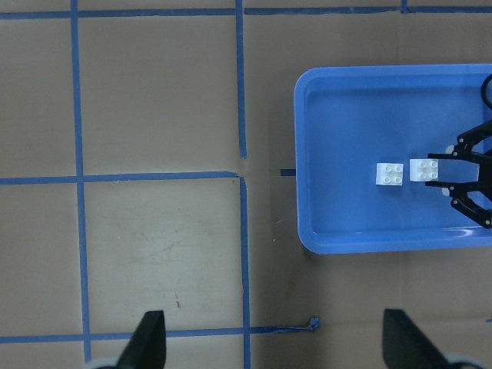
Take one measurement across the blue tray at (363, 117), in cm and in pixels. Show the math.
Physical size ≈ 26.1 cm
Edges: (392, 66), (397, 250)
Size in the image = √((397 − 392)² + (250 − 66)²) = 184 px
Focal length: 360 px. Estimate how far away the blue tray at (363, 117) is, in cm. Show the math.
Distance = focal length × physical size / size in the image = 360 × 26.1 / 184 = 51.1 cm
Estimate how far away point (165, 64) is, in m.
0.524
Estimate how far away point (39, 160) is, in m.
0.524
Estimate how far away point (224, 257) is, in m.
0.538
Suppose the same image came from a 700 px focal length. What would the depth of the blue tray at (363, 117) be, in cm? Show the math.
Distance = focal length × physical size / size in the image = 700 × 26.1 / 184 = 99.3 cm
